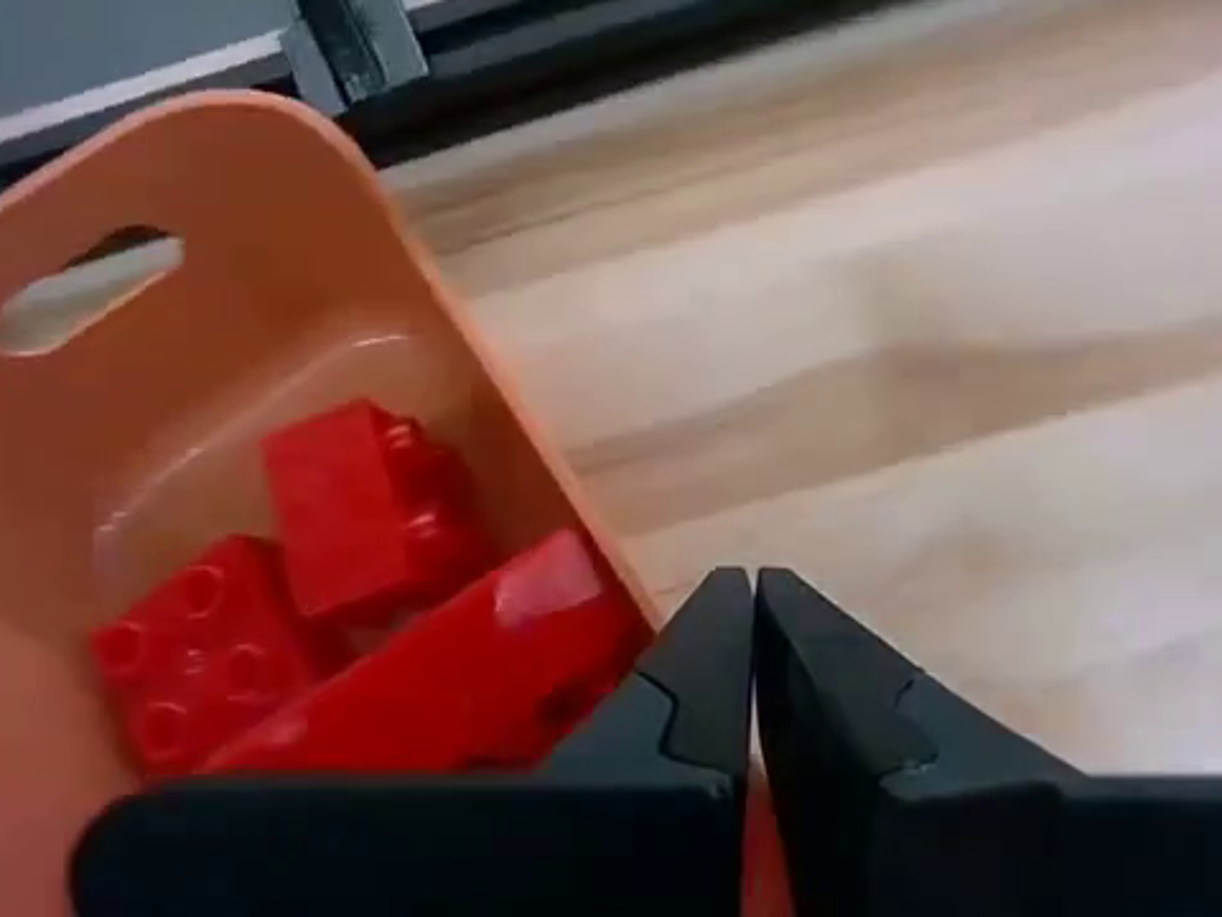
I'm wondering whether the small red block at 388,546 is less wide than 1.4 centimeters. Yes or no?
no
